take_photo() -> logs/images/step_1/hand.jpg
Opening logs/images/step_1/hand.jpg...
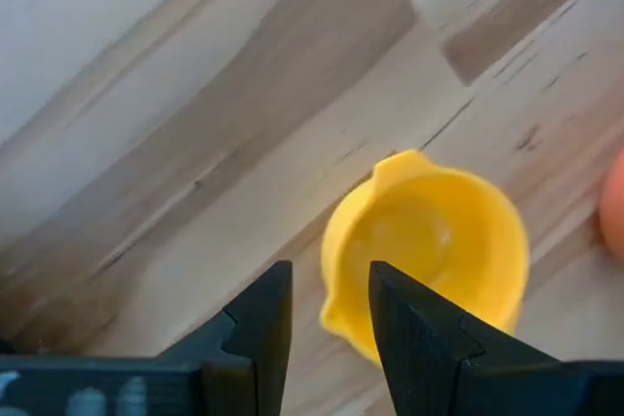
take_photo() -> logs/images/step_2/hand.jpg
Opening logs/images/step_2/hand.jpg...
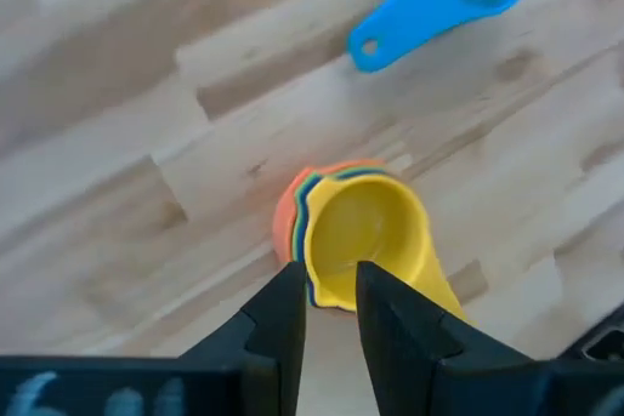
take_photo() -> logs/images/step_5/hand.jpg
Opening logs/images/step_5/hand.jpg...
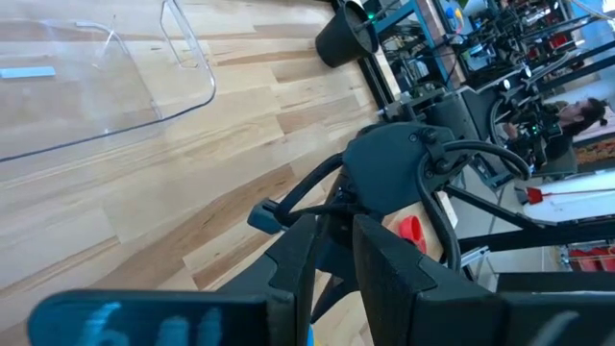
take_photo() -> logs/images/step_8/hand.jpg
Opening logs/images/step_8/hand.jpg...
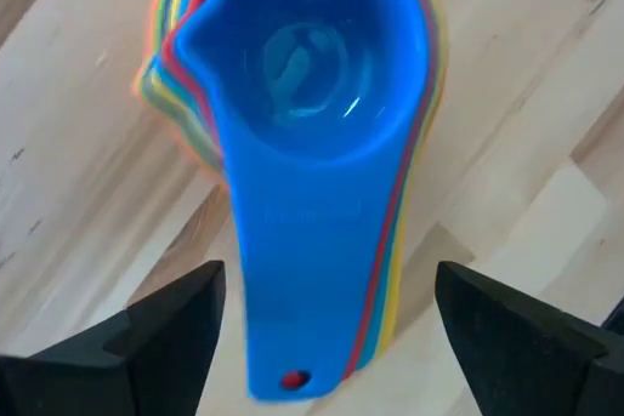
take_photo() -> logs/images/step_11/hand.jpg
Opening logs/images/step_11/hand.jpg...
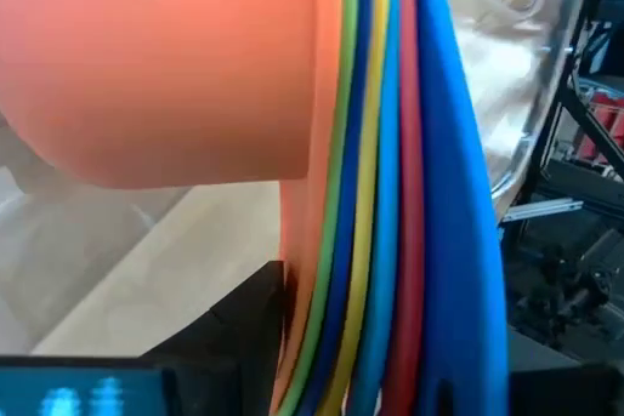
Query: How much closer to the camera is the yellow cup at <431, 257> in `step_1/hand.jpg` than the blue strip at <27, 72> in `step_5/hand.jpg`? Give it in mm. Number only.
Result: 130
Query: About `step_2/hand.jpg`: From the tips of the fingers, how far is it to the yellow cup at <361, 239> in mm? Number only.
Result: 128
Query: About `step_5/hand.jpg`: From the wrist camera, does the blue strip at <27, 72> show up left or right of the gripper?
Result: left
